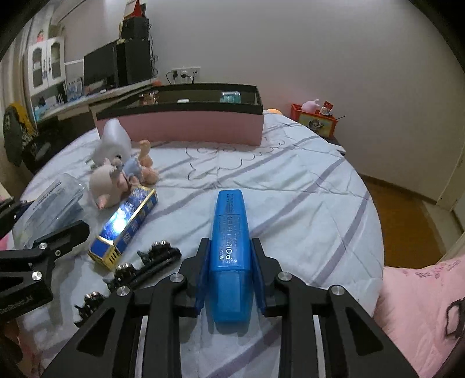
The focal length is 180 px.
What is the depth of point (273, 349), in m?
0.069
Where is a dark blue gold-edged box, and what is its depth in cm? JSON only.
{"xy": [110, 243], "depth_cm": 10.3}
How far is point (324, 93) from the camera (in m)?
1.058
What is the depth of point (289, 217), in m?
0.141
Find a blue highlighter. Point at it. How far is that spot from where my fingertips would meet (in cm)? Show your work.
Where the fingertips would meet: at (230, 248), depth: about 12.9 cm
Blue highlighter: at (230, 280), depth: about 8.8 cm
Ahead = object depth - fingertip depth = 8.8 - 12.9 = -4.1 cm
Right of the fingertips: about 0.0 cm
Down from the fingertips: about 0.6 cm
Distance = sqrt(ahead^2 + right^2 + down^2) = sqrt((-4.1)^2 + 0.0^2 + 0.6^2) = 4.1 cm
